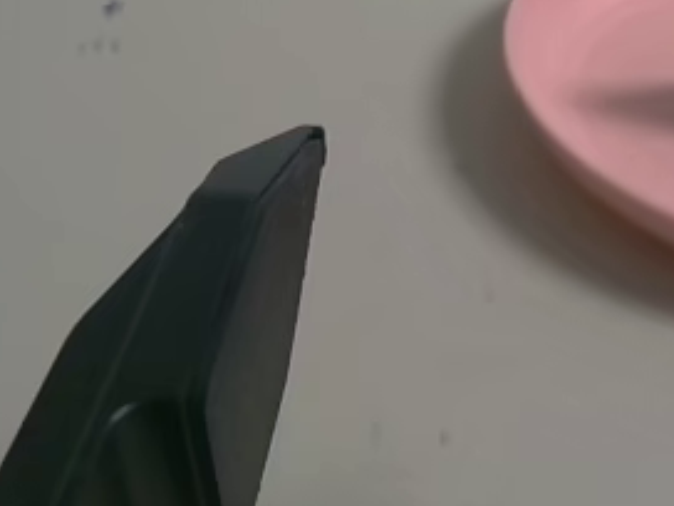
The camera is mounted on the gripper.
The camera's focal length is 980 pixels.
**Question:** How far off is point (340, 408) from whoever took this picture, in mm? Format: JSON
**Answer:** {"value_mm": 208}

**Question:** Identify whichever of point (372, 417) and point (330, 224) lies farther from the camera. Format: JSON
**Answer:** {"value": "point (330, 224)"}

**Question:** I want to know how far point (524, 445) is from point (340, 408). Give it in mm. Format: JSON
**Answer:** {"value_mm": 38}

**Question:** Give me the depth of point (524, 445). Give it in mm. Format: JSON
**Answer:** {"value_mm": 196}

**Question:** How far are point (568, 48) and point (330, 224) from each other, in mm? Format: JSON
**Answer:** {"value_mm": 91}

**Question:** Of the two, point (568, 48) and point (546, 465), which one is farther back? Format: JSON
**Answer:** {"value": "point (568, 48)"}

